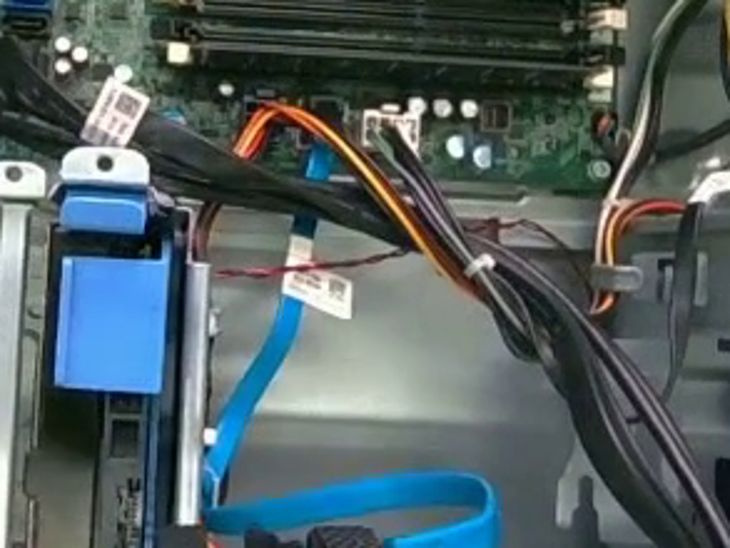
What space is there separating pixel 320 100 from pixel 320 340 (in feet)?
0.294

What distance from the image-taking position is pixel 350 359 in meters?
0.362

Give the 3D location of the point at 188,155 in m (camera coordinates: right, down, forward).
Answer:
(-0.048, -0.032, 0.266)

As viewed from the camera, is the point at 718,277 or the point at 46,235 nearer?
the point at 46,235

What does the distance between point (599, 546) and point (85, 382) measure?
0.799 feet

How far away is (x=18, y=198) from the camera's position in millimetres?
187

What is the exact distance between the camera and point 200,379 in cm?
20.7

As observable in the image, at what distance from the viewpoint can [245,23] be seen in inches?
12.93

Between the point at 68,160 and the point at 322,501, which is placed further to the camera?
the point at 322,501

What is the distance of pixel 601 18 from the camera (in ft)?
1.122

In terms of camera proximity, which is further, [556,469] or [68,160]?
[556,469]

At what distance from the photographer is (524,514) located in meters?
0.374

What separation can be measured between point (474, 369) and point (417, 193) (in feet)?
0.318

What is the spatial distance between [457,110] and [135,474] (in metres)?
0.194

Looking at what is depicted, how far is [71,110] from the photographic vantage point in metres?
0.262

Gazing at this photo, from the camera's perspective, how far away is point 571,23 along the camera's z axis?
13.73 inches

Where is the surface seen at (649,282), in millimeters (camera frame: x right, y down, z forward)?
(88, 2, 332)
